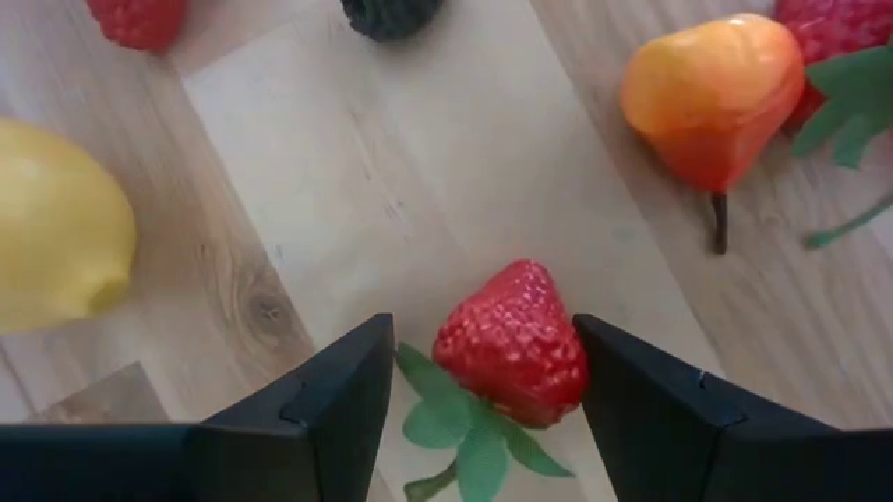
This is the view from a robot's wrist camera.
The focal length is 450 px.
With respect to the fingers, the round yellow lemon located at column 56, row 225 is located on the left.
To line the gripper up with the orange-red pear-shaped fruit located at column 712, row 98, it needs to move 3.8 centimetres to the right.
